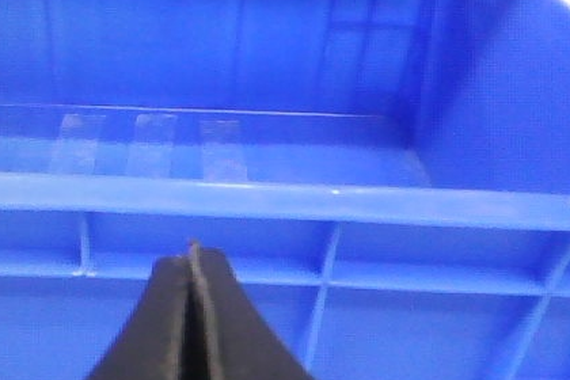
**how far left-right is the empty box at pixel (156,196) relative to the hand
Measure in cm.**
left by 0.8cm

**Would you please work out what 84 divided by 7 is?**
84 divided by 7 is 12.

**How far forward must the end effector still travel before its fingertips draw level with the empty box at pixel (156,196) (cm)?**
about 5.1cm

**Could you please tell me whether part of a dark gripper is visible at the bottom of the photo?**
Yes, it is

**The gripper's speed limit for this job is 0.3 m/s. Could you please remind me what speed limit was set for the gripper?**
0.3 m/s

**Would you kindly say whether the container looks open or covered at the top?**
Open

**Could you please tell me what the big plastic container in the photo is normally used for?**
Storing or carrying things

